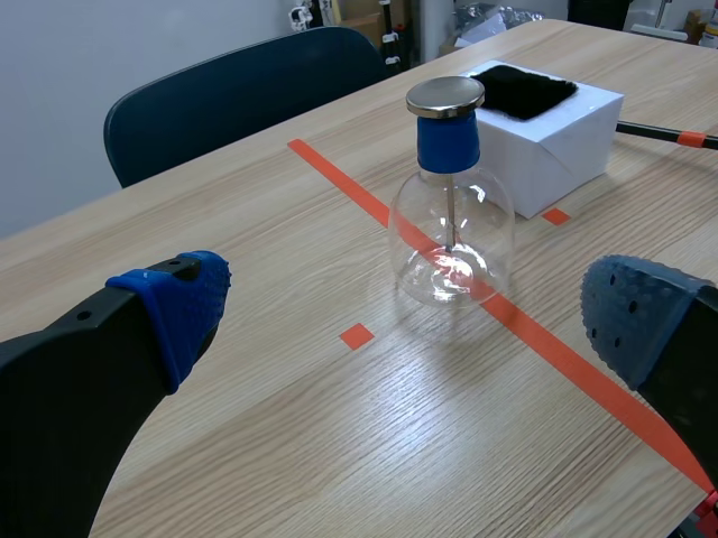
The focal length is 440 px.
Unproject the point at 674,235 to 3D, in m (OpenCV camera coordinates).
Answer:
(0.259, -0.034, 0.363)

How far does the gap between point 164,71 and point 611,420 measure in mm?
1428

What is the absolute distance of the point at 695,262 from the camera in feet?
1.11

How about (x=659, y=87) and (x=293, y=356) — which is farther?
(x=659, y=87)

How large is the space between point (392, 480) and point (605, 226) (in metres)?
0.28

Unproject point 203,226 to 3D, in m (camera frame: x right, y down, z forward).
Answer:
(-0.170, -0.053, 0.469)

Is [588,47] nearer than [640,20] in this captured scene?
Yes

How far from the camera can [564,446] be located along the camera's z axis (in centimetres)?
25.8

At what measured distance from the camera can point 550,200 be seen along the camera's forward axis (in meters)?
0.40

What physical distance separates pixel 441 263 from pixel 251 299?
17.0cm

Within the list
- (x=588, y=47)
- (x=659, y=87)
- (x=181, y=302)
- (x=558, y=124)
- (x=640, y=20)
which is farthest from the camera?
(x=640, y=20)

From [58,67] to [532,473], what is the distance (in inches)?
51.82

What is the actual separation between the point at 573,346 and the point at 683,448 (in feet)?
0.27

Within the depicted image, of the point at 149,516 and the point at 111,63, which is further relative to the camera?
the point at 111,63

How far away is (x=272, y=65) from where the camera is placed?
65.2 cm

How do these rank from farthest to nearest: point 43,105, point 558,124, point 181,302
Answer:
point 43,105
point 558,124
point 181,302

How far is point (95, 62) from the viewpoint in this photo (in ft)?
3.67

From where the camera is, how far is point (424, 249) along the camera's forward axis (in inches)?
12.14

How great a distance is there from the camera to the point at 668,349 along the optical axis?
0.273 ft

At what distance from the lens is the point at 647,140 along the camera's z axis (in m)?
0.47

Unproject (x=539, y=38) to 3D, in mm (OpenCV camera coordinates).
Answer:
(287, -388, 710)

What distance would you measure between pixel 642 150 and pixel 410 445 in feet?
1.30

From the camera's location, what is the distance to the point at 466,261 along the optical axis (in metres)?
0.30
